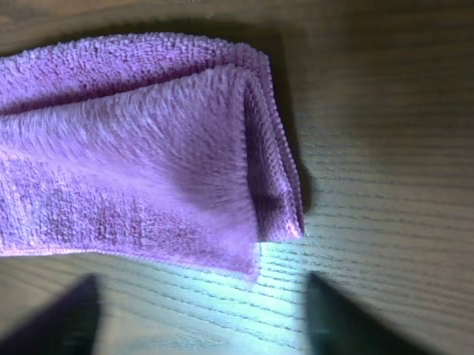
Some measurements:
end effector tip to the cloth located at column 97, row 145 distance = 83 mm.
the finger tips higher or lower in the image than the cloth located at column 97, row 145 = Lower.
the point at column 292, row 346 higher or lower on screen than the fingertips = Lower.
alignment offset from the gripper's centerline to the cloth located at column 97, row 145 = 45 mm left, then 25 mm up.
